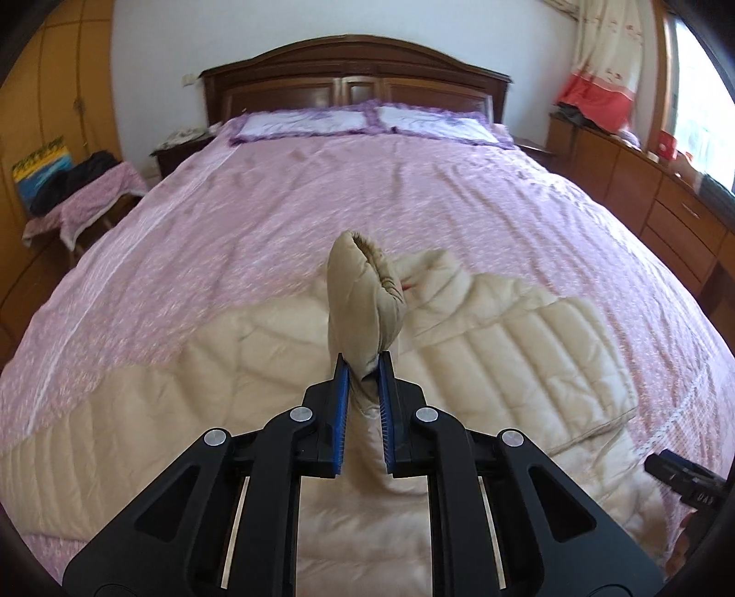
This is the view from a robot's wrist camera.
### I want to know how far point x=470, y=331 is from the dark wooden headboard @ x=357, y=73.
176.1 centimeters

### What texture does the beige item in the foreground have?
Quilted, with stitched lines

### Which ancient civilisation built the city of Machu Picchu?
The Inca

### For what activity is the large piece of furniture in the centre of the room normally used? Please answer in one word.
Sleeping

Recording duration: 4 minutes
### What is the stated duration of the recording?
4 minutes

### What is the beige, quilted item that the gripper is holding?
A padded jacket

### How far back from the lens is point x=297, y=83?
130.0 centimeters

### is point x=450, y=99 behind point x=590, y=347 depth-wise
yes

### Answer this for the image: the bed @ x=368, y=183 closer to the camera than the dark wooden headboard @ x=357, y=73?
yes

